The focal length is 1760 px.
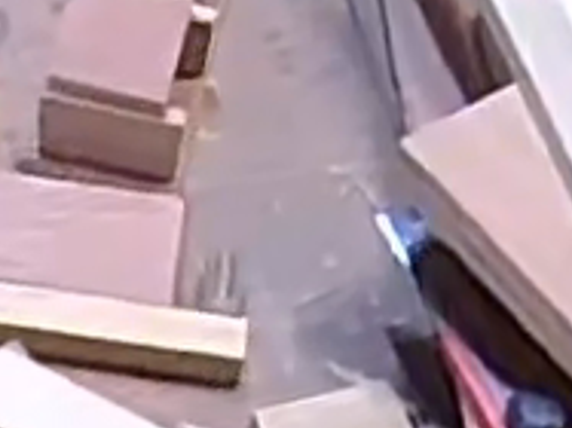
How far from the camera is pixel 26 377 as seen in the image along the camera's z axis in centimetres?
65.5

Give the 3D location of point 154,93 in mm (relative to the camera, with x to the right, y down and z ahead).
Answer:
(-54, -50, 724)

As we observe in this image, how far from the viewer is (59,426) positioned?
0.650 metres

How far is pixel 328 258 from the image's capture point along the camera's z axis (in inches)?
29.37

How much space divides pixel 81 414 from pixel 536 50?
0.231 m

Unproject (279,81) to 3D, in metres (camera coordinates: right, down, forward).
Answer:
(-0.003, -0.060, 0.807)

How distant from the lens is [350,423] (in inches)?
27.02

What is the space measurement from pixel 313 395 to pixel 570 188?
0.127 metres

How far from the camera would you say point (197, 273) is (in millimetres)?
710

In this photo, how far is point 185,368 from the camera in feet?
2.266

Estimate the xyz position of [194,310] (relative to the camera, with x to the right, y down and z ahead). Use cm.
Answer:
(-3.6, 3.8, 69.7)

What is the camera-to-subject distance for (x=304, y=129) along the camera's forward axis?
0.791 metres

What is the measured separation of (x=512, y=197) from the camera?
2.149 ft

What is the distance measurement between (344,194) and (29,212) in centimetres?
14.0

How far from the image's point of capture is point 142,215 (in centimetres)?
71.9
